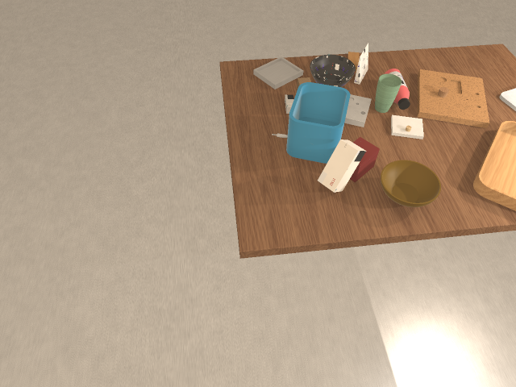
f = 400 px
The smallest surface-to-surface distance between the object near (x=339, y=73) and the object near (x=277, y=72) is 0.03 m.
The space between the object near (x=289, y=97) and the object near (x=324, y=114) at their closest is 0.02 m.
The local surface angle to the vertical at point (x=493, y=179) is 90°.
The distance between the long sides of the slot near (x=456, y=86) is 0.03 m.
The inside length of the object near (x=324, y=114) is 0.14 m.
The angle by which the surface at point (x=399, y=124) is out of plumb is 90°.
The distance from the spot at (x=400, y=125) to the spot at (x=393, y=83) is 0.12 m.
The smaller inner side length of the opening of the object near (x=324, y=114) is 0.11 m.
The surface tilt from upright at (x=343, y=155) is 35°.
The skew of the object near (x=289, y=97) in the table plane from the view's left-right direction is 87°.
